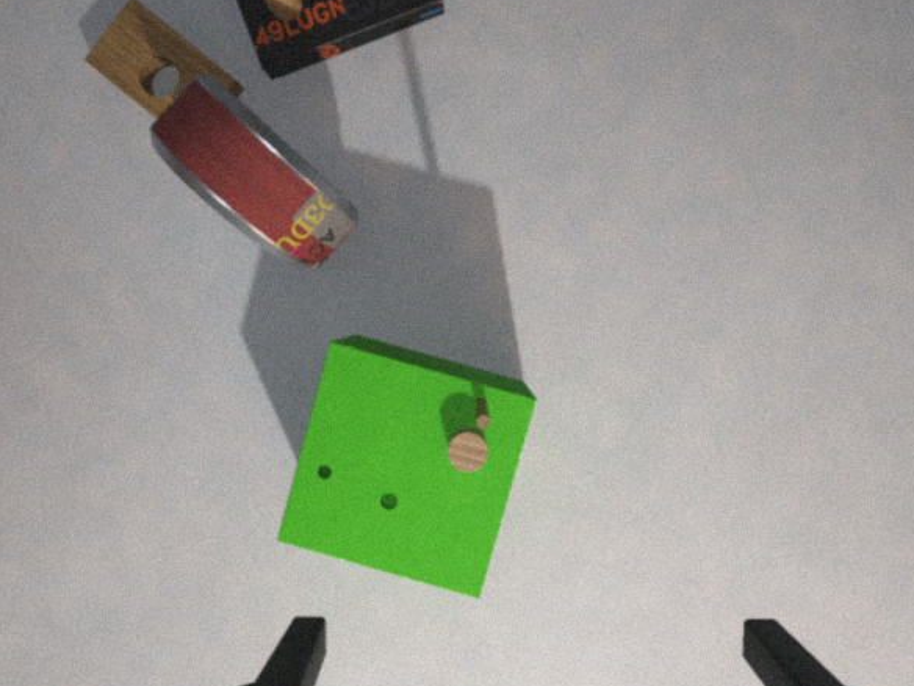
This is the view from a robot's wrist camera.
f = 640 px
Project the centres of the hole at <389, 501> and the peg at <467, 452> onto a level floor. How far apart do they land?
about 38mm
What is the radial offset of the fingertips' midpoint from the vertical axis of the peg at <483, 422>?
about 44mm
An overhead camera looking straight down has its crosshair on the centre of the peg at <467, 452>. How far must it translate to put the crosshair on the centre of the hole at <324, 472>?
about 58mm
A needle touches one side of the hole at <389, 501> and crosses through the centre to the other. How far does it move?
about 7mm
